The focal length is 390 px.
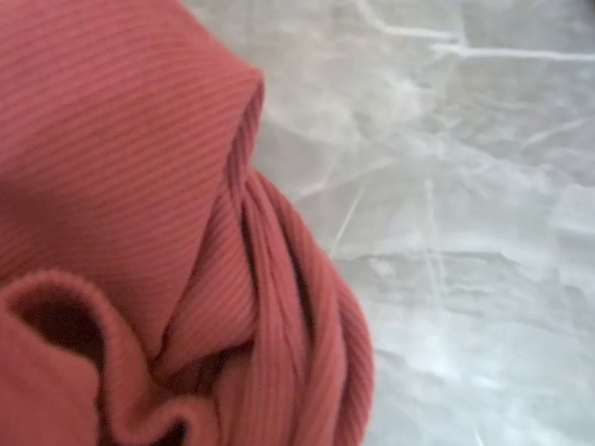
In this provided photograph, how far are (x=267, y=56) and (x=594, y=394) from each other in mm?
117

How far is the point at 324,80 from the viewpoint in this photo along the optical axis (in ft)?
0.375

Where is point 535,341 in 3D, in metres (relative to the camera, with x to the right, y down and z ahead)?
(0.058, 0.029, 0.116)

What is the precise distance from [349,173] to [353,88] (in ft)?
0.072

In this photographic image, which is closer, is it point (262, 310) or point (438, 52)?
point (262, 310)

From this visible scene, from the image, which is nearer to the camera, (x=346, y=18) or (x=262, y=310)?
(x=262, y=310)

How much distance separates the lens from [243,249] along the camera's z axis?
80mm

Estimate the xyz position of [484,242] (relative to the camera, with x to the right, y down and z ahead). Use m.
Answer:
(0.046, 0.005, 0.116)

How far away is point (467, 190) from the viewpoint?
0.117m

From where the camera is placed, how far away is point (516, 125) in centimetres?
12.1

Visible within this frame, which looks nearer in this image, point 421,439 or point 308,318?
point 308,318

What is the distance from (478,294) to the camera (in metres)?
0.115

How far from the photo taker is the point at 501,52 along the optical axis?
12.3cm

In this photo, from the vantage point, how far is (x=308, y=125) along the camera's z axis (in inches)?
4.42

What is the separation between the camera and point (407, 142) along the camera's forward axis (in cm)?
11.6

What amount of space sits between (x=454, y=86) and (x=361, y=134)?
0.088ft

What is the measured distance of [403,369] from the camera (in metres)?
0.109

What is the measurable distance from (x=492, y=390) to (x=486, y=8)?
0.309 feet

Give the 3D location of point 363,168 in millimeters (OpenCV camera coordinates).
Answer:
(16, -13, 113)

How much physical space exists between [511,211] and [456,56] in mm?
41
